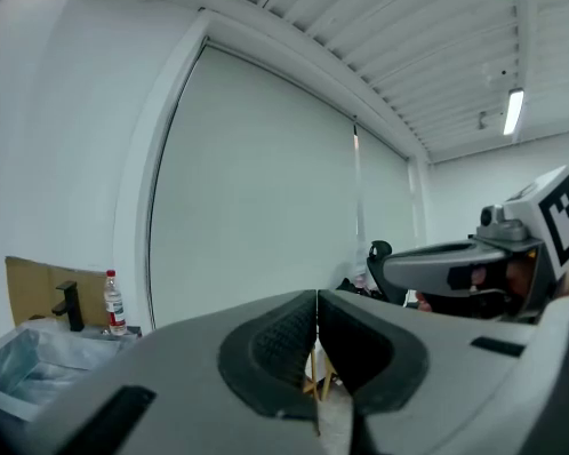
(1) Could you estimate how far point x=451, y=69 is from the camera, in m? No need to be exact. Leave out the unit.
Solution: 0.86
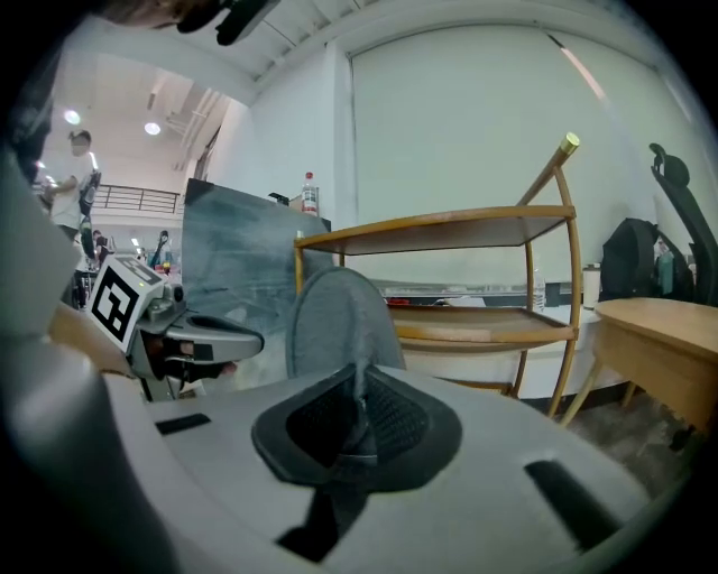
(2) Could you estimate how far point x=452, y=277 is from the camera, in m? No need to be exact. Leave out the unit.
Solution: 0.68
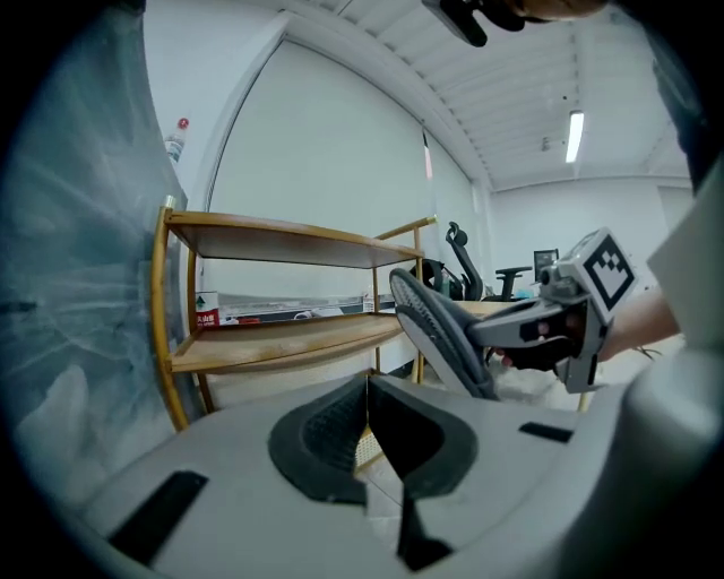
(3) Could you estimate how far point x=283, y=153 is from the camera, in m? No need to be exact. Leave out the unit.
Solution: 0.66
